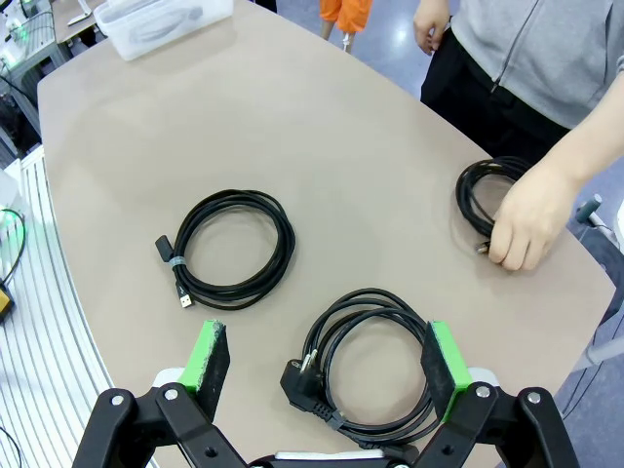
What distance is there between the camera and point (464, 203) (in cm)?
42.5

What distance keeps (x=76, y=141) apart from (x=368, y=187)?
1.749 ft

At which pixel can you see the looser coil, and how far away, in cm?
(297,376), 30.9 cm

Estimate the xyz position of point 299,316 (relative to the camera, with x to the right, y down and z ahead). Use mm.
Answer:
(-16, 80, 380)

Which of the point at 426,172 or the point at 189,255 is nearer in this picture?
the point at 189,255

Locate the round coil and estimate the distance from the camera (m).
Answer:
(288, 245), 0.408 m

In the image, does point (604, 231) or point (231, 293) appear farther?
point (604, 231)

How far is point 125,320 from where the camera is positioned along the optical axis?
378 millimetres

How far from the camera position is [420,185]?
0.459 m

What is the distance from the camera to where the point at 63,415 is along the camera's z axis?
0.442 m

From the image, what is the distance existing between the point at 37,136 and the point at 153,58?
1709mm

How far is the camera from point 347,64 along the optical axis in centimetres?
59.6

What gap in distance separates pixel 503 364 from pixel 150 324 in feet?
1.339

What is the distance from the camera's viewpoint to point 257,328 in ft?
1.226

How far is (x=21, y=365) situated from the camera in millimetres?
480

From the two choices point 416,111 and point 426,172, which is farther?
point 416,111

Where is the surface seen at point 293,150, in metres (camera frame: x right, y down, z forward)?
(-0.029, -0.132, 0.493)

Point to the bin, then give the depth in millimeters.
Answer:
(167,19), 618 millimeters

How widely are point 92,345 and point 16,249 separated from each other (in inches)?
13.96

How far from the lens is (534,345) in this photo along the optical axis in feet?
1.147
